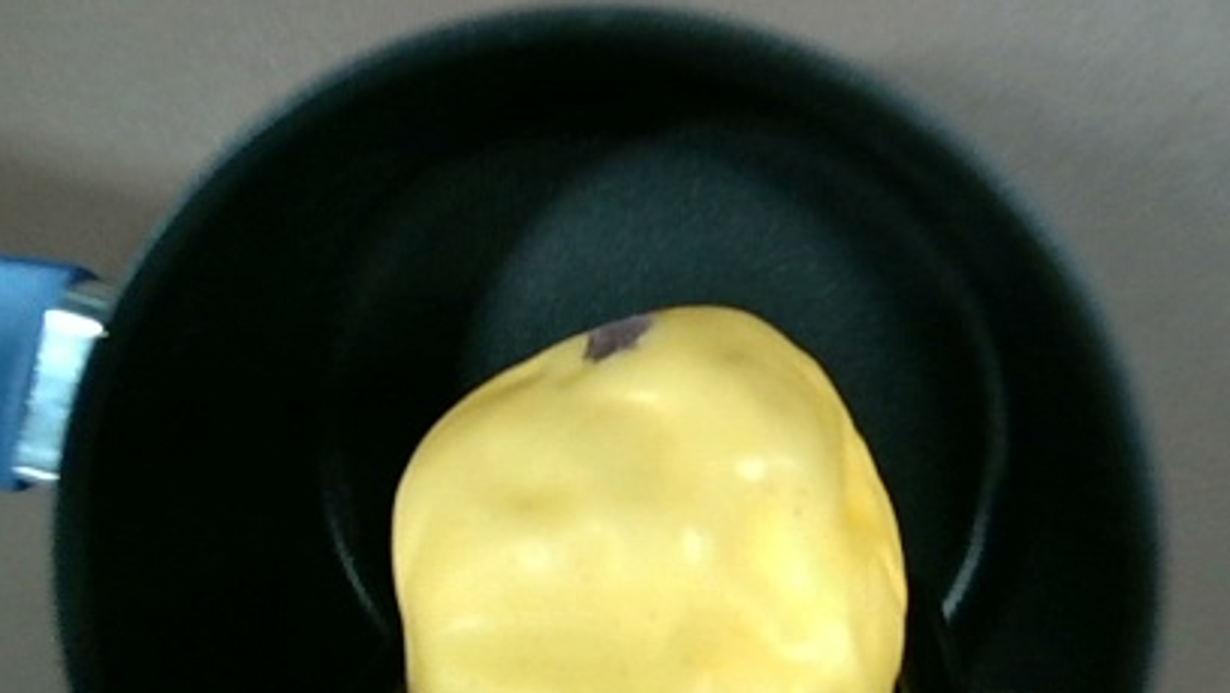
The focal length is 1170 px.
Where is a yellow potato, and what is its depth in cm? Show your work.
Pixel: (649, 610)
Edge pixels: (399, 616), (905, 616)
Apparent span = 905 − 399 = 506 px
Real span ≈ 5.5 cm
Depth = focal length × real span / apparent span = 1170 × 5.5 / 506 = 12.7 cm
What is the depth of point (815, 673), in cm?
11.9
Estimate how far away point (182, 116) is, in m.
0.263
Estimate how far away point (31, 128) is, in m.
0.264
